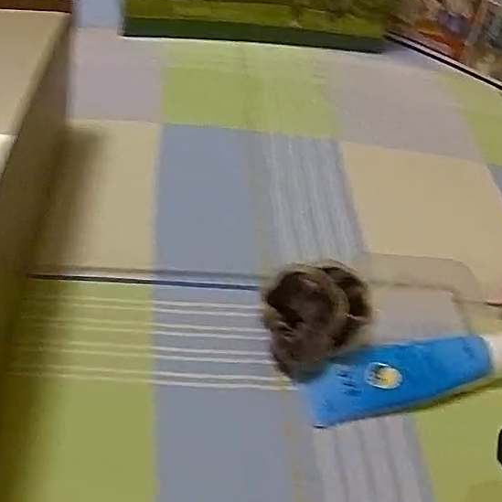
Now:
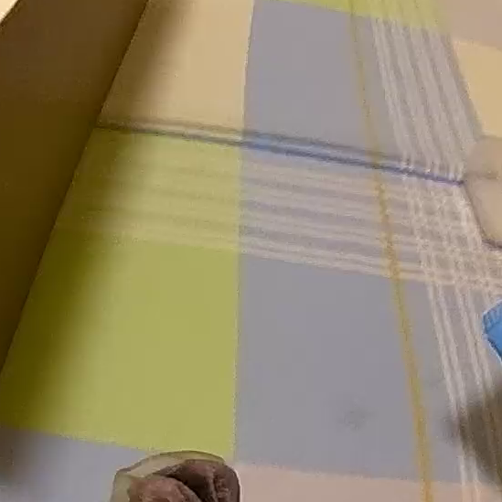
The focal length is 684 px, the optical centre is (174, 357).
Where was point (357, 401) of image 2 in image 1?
[252, 499]
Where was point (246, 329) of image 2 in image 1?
[164, 449]
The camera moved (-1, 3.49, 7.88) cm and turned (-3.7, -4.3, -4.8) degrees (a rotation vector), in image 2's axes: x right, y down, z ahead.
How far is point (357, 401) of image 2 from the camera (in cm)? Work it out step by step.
In image 1: (252, 499)
Lens distortion: small
With the camera's turn undone = (252, 499) rotated by (3.7, 4.3, 4.8) degrees = (293, 463)
Parallax in x = 293 - 357 = -64 px
Pixels from centre = 293 - 174 = 119 px
Depth = (focal length × move right - pixels from centre × move ahead) / parallax = (684 × (-1) - 119 × 7.88) / (-64) = (-684 - 937.72) / (-64) = -1621.72 / (-64) = 25.3 cm
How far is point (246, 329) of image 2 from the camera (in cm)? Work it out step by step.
In image 1: (164, 449)
Lens distortion: small
With the camera's turn undone = (164, 449) rotated by (3.7, 4.3, 4.8) degrees = (209, 405)
Parallax in y = 405 - 329 = 76 px
Pixels from centre = 405 - 357 = 48 px
Depth = (focal length × move down - pixels from centre × move ahead) / parallax = (684 × 3.49 - 48 × 7.88) / 76 = (2387.16 - 378.24) / 76 = 2008.92 / 76 = 26.4 cm
